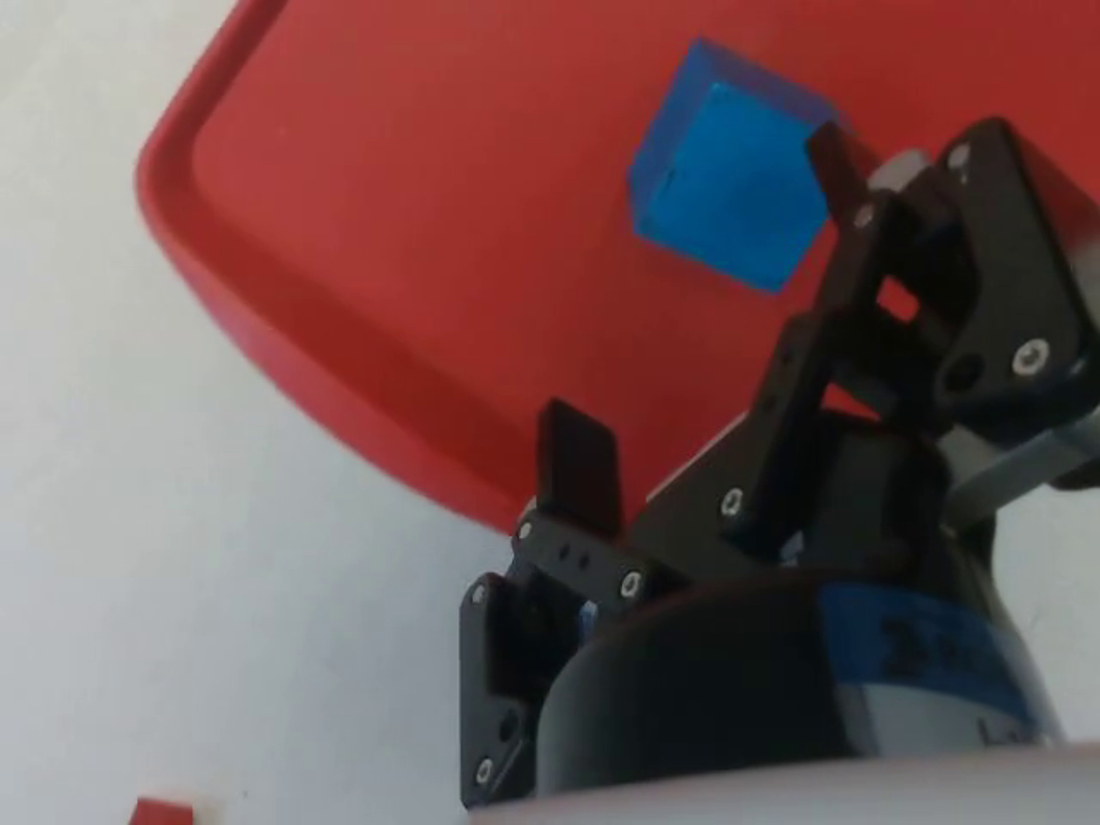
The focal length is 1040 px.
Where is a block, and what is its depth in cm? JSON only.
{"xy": [729, 165], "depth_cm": 29.0}
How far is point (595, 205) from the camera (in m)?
0.35
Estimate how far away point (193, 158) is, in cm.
34.3
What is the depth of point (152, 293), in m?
0.38
